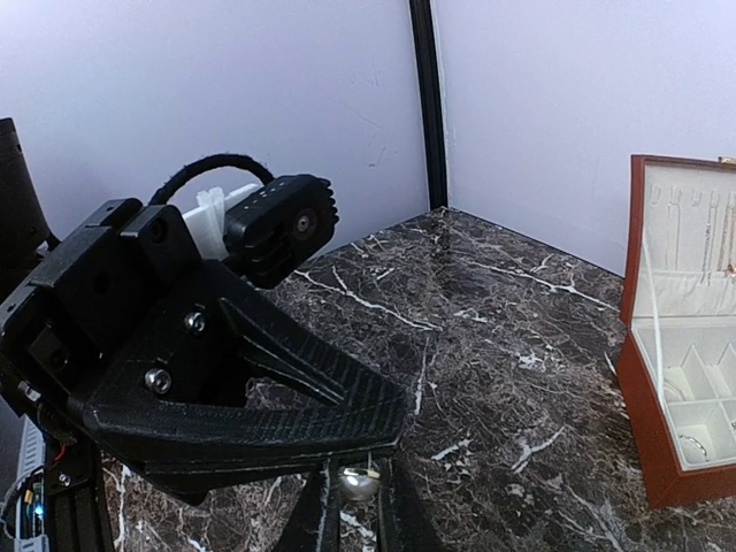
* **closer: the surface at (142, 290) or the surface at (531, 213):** the surface at (142, 290)
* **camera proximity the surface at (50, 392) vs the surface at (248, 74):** the surface at (50, 392)
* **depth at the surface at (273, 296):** 23.1 inches
